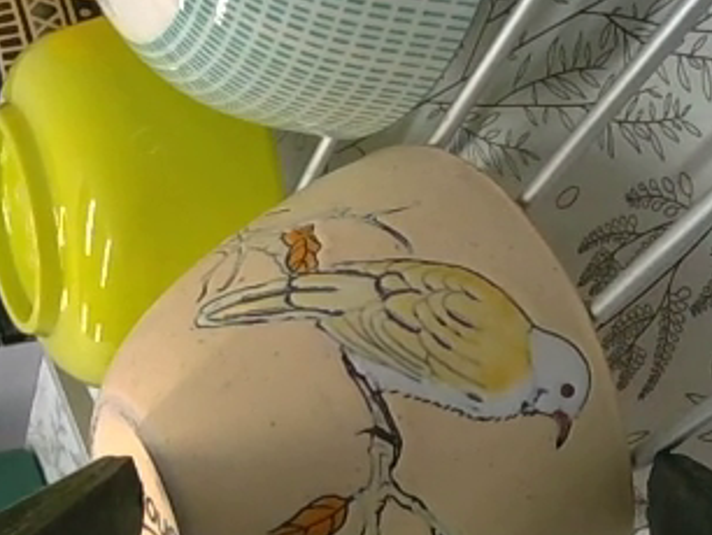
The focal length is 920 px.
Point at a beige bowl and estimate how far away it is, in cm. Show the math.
Location: (364, 410)
Opposite edges: (147, 504), (612, 382)
Apparent size = sqrt((612 - 147)^2 + (504 - 382)^2) = 481 px
Actual size: about 7.6 cm
Depth = focal length * actual size / apparent size = 920 * 7.6 / 481 = 14.5 cm
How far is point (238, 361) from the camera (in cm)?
14.1
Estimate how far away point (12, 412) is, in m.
0.742
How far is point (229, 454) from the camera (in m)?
0.137
